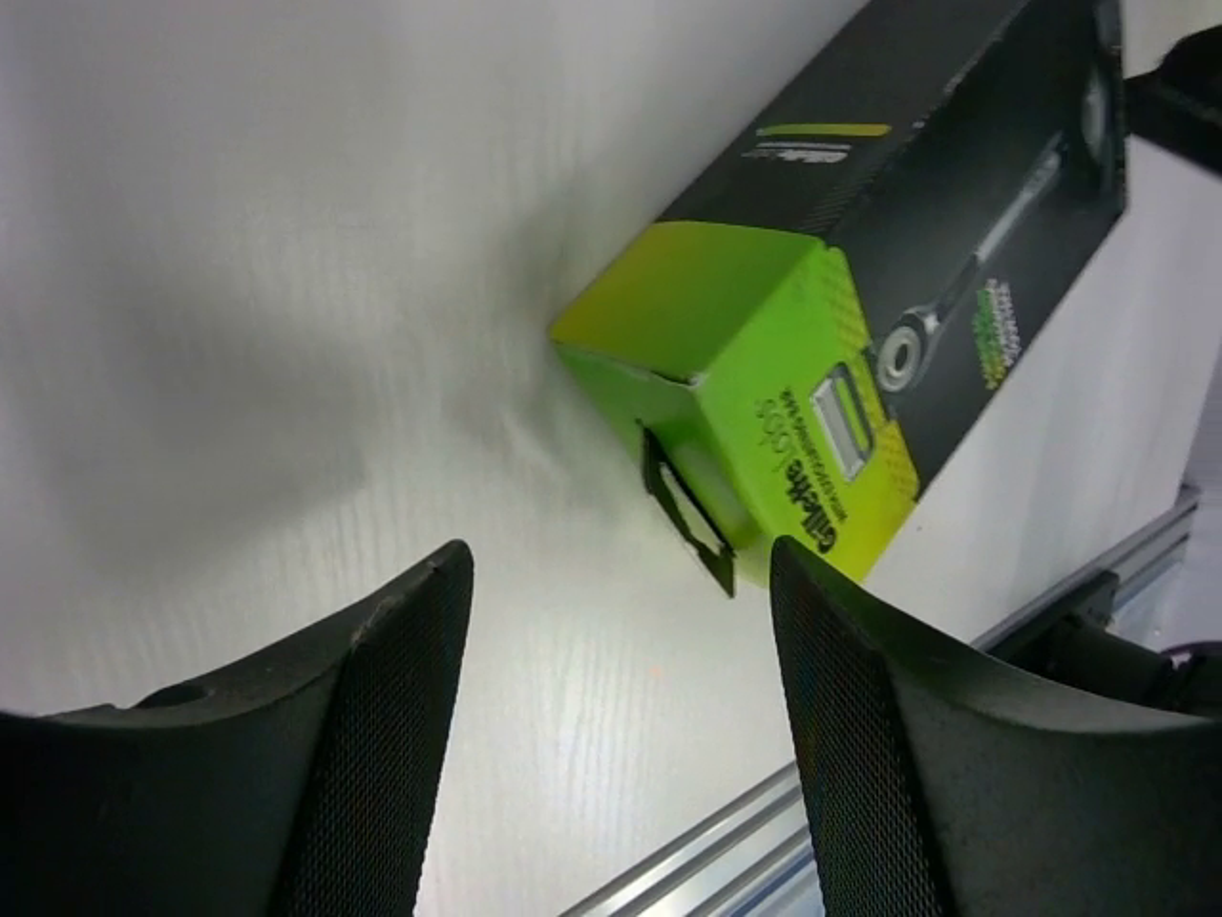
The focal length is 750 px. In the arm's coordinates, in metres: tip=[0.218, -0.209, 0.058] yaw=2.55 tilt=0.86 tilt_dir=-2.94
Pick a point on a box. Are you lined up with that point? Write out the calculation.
Box: at (795, 344)
Going straight down, the gripper lands at: (487, 490)
Gap right in the image ~ 0.048 m
Gap up in the image ~ 0.037 m
Image right, in the arm's axes = (cos(yaw), sin(yaw)) = (cos(2.55), sin(2.55)) = (-0.830, 0.558)
Image up, in the arm's axes = (-sin(yaw), cos(yaw)) = (-0.558, -0.830)
Move = gap right * image right + gap up * image up = 0.048 * (-0.830, 0.558) + 0.037 * (-0.558, -0.830) = (-0.060, -0.004) m
New position = tip + move = (0.218, -0.209) + (-0.060, -0.004) = (0.158, -0.213) m
Length of the move = sqrt((-0.060)**2 + (-0.004)**2) = 0.060 m
Lined up (within 0.02 m)? 0.060 >= 0.02, so no
